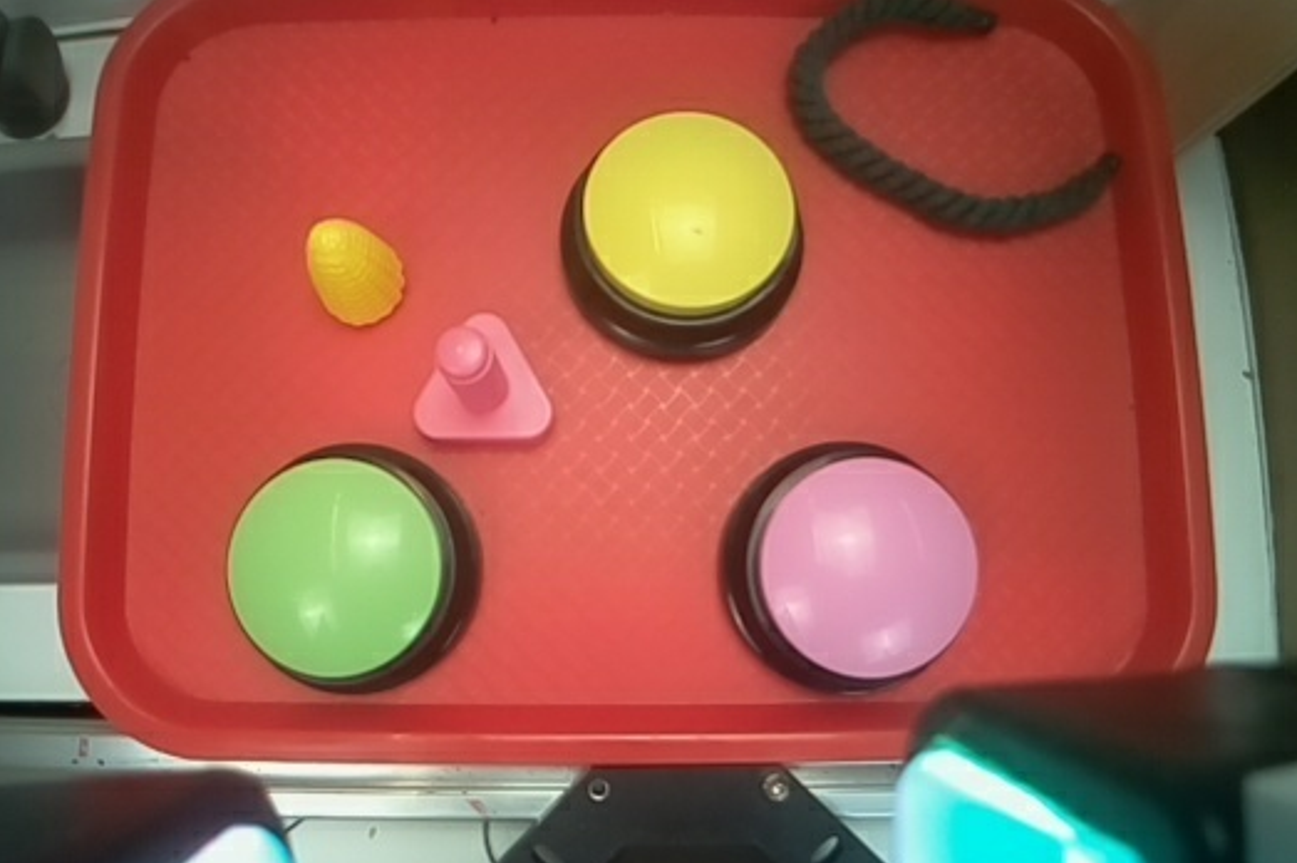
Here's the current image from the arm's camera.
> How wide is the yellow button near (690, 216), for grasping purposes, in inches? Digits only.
2.8
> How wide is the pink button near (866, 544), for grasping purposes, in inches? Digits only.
2.7
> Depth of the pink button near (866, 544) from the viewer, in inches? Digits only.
10.2
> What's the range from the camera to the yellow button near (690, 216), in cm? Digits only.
26.6
